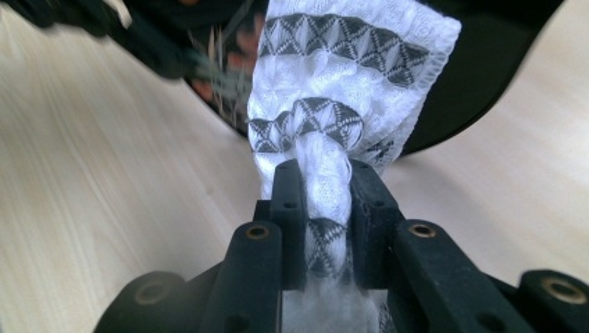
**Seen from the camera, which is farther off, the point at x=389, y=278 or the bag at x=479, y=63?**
The bag at x=479, y=63

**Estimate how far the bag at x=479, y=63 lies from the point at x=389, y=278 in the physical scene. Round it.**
12 cm

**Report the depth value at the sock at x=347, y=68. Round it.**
10 cm

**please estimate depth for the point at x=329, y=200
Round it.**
8 cm

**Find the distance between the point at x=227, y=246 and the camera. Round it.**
20 cm

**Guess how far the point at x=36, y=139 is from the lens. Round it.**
24 cm

